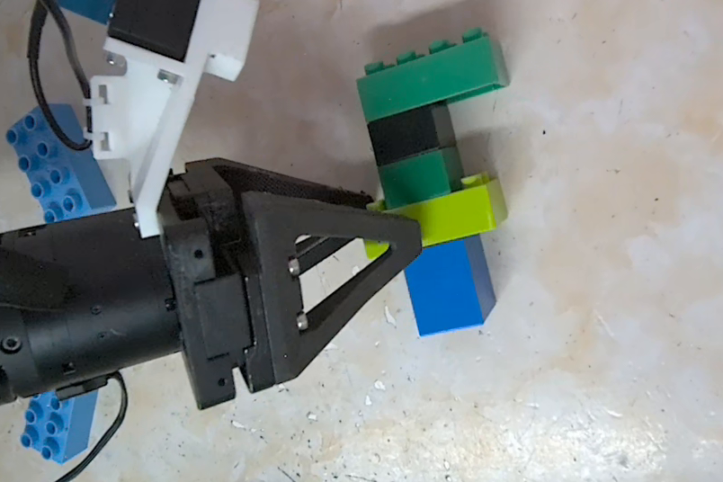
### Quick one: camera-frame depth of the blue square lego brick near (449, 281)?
Roughly 27.6 centimeters

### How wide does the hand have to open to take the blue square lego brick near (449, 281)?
Roughly 3.7 centimeters

